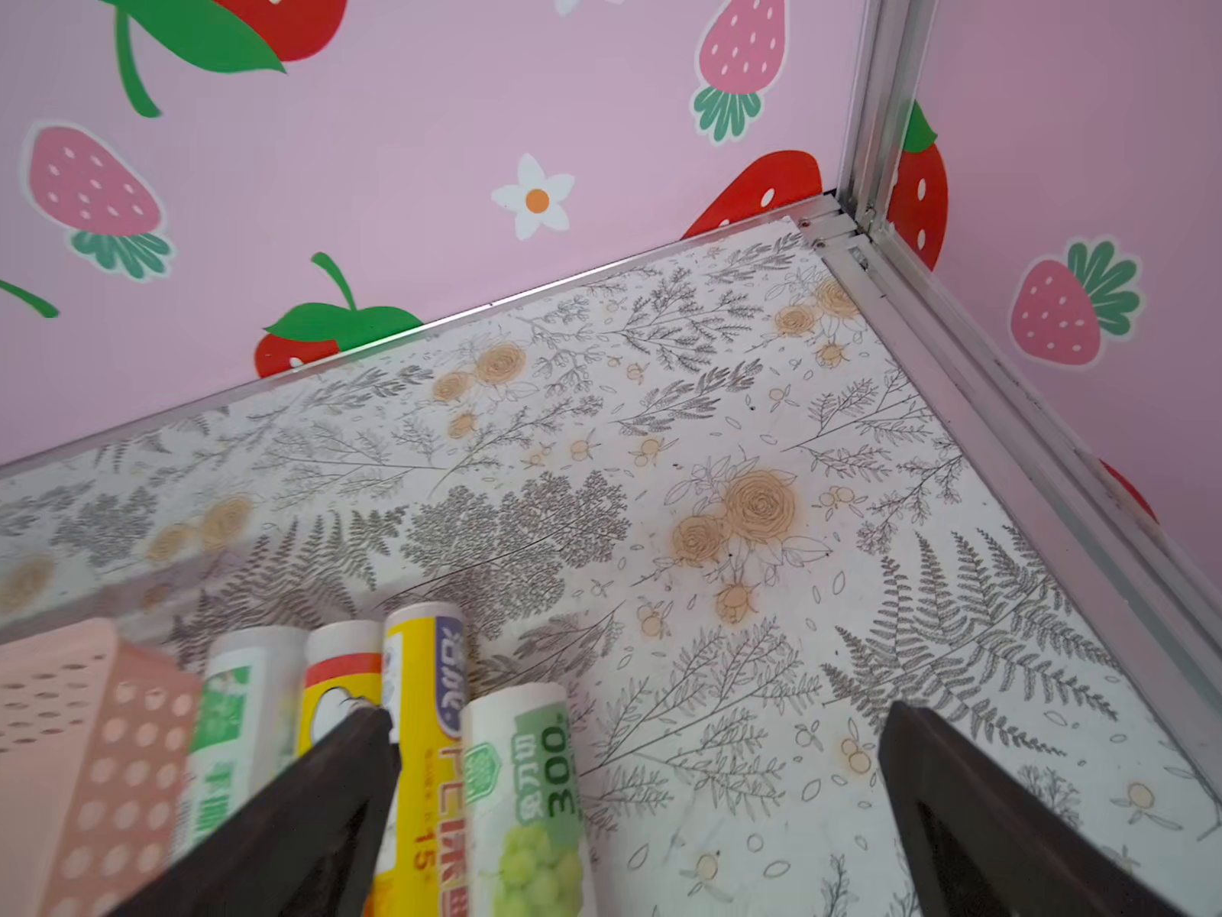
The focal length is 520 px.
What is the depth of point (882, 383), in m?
0.33
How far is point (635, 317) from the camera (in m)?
0.40
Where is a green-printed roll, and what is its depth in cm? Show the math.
Position in the image: (525, 778)
Edges: (466, 805), (579, 799)
Span in pixels = √((579 − 466)² + (805 − 799)²) = 113 px
Actual span ≈ 4.6 cm
Depth = focal length × actual span / span in pixels = 520 × 4.6 / 113 = 21.2 cm
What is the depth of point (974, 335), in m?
0.37
